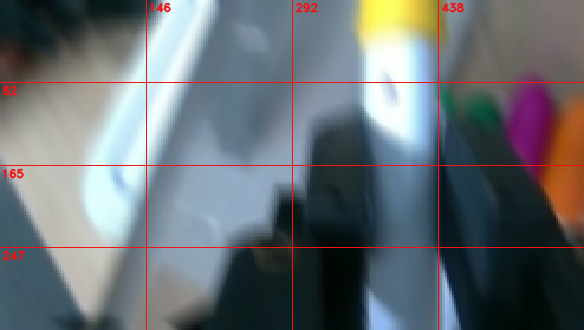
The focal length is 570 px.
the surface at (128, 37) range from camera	347 mm
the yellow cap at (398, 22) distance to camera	91 mm
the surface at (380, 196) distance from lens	90 mm
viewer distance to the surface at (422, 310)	87 mm
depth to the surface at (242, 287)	63 mm
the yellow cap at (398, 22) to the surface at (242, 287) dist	51 mm
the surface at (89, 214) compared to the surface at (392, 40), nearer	the surface at (392, 40)
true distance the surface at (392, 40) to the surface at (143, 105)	244 mm
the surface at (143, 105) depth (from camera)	316 mm
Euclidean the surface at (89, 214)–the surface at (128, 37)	108 mm
